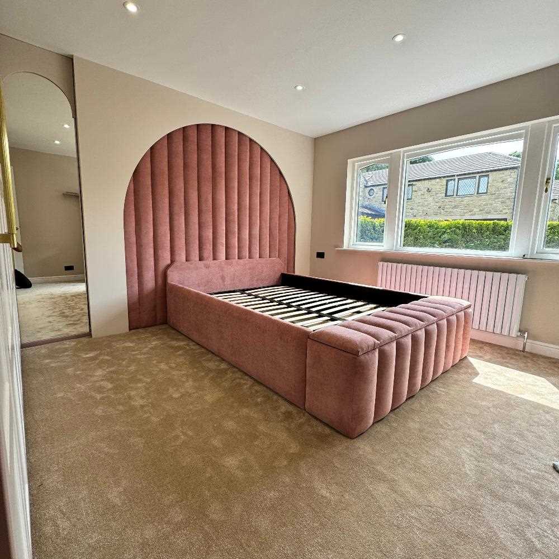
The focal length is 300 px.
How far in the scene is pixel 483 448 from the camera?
5.21 feet

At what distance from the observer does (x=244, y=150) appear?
13.0 feet

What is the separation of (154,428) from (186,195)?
2.66 m

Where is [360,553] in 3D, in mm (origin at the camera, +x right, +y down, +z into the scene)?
(285, 967, 1043)

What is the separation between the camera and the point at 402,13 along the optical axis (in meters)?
2.09

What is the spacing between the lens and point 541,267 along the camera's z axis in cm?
283

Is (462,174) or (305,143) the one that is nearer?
(462,174)

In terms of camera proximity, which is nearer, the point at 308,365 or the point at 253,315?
the point at 308,365

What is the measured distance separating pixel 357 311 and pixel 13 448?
261 centimetres

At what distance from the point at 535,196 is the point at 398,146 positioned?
158 centimetres

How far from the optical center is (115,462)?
4.73ft

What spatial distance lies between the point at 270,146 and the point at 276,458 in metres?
3.92

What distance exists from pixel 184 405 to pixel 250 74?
3021mm

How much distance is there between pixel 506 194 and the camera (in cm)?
311

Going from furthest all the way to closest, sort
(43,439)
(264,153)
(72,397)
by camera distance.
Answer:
(264,153)
(72,397)
(43,439)

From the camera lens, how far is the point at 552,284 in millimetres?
2795

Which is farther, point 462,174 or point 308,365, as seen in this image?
point 462,174

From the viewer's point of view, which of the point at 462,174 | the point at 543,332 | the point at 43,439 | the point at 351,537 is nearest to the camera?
the point at 351,537

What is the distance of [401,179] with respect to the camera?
3.88m

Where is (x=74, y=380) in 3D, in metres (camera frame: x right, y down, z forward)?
(-1.54, 0.76, 2.22)

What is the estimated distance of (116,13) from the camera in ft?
7.04

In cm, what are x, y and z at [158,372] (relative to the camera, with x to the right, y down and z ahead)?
(-96, 74, 235)

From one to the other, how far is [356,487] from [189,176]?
3.38 metres
